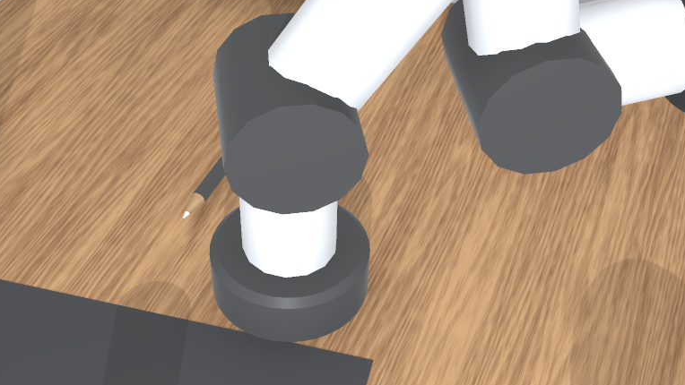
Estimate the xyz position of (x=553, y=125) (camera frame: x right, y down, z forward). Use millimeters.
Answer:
(94, -30, 455)

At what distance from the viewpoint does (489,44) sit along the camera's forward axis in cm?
44.6

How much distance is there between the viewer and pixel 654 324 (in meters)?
0.554

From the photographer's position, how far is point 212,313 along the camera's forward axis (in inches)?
21.72

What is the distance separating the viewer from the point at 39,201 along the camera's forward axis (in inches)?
24.14

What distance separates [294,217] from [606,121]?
154mm

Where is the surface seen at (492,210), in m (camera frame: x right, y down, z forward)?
(0.091, 0.011, 0.616)

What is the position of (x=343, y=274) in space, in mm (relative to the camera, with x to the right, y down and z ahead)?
(1, 43, 528)

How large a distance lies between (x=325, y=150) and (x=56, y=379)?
191 millimetres

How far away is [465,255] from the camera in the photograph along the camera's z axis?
58.8 cm

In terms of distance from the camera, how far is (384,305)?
1.834 feet

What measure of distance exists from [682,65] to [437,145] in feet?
0.723

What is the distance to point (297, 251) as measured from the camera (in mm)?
513

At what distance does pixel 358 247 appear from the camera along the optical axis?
542 millimetres

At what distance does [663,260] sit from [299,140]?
0.840 feet

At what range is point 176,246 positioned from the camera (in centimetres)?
58.8
